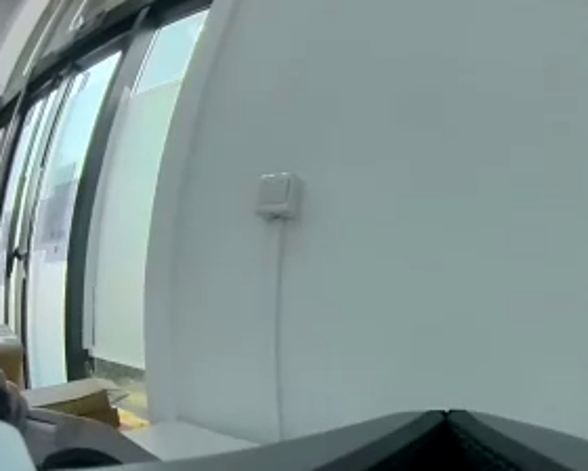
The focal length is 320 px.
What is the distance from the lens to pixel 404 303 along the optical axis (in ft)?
1.78

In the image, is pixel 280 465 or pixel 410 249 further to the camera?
pixel 410 249

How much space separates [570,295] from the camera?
1.285 feet

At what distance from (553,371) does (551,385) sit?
28mm

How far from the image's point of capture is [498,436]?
0.07 meters

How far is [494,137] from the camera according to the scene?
20.06 inches

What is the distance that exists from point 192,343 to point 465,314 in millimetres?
605

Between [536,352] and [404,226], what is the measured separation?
0.34 metres

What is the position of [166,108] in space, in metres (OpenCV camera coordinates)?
(-0.607, -0.565, 1.528)

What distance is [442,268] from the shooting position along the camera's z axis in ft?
1.70

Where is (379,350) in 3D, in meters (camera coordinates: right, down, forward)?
(0.143, 0.210, 0.549)

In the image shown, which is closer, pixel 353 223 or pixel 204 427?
pixel 353 223

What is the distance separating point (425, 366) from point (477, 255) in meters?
0.23

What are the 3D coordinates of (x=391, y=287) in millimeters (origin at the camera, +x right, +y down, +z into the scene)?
(171, 94, 559)

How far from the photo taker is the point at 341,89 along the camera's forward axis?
0.69 meters

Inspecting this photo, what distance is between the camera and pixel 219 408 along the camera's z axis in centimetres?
70.0

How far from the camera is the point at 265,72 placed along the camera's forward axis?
0.81 metres

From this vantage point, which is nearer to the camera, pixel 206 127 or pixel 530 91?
pixel 530 91

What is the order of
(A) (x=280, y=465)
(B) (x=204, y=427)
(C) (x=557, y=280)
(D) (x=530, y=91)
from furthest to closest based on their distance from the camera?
(B) (x=204, y=427)
(D) (x=530, y=91)
(C) (x=557, y=280)
(A) (x=280, y=465)

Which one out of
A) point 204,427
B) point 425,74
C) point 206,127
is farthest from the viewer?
point 206,127

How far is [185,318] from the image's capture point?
2.559 feet

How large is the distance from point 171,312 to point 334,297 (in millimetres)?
416

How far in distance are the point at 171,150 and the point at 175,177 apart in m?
0.09
